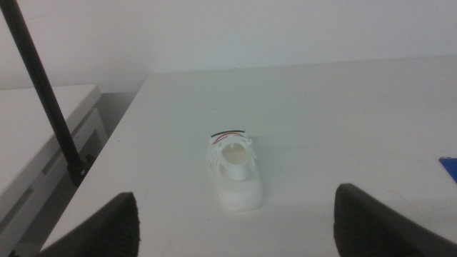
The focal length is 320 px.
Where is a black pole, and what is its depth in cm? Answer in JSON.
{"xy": [46, 101], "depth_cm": 43.2}
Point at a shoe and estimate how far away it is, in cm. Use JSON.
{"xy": [235, 171], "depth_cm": 32.2}
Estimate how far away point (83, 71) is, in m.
0.658
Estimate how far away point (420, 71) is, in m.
0.578
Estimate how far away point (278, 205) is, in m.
0.328
